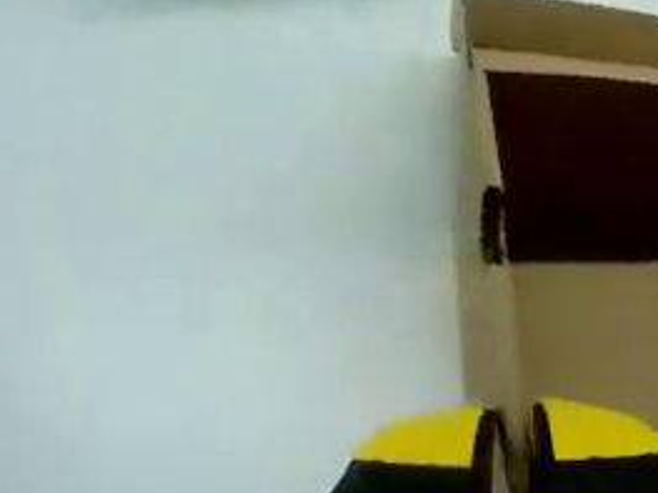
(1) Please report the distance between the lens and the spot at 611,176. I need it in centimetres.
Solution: About 19.7 centimetres.
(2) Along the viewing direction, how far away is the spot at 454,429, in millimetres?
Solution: Looks like 99 millimetres.
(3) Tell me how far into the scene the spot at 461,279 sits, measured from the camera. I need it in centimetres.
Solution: 21.1 centimetres or so.
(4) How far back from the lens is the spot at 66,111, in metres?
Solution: Roughly 0.340 metres from the viewpoint.
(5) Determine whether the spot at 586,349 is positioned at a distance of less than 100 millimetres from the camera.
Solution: No
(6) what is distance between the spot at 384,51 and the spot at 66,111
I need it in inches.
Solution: I'd say 9.3 inches.
